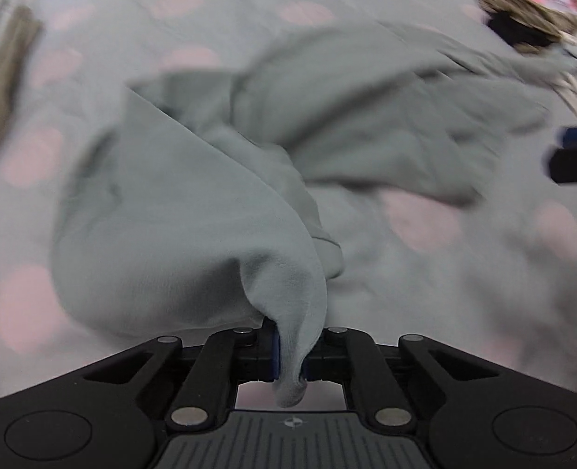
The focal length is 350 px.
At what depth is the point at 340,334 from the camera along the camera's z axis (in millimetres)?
105

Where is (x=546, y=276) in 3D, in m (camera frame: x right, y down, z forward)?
(0.234, 0.038, 0.249)

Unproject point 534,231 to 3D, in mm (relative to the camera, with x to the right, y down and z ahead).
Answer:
(230, -3, 266)

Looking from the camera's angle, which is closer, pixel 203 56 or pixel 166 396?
pixel 166 396

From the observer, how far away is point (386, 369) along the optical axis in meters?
0.079

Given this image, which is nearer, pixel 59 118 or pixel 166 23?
pixel 59 118

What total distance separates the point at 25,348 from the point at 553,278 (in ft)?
1.468

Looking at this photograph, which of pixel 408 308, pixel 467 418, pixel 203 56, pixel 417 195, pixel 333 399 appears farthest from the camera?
pixel 203 56

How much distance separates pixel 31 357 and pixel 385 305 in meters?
0.264

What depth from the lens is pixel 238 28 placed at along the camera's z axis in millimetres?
357

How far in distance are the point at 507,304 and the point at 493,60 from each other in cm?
31.9

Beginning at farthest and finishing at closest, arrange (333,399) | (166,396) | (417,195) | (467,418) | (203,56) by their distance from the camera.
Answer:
(203,56), (417,195), (333,399), (166,396), (467,418)

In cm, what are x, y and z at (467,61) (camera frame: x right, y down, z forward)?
(21.4, -20.7, 33.7)

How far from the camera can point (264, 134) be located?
0.261 metres

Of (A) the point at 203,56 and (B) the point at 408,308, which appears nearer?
(B) the point at 408,308

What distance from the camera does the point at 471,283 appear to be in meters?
0.242

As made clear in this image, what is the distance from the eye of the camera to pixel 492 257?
0.252 meters

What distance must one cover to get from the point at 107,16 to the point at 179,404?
515 mm

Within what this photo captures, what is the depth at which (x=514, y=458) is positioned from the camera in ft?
0.136

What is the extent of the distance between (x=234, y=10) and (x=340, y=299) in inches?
14.86

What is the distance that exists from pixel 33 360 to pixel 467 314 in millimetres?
327

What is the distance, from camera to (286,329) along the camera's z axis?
11.6cm

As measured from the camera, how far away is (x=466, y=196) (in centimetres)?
27.3
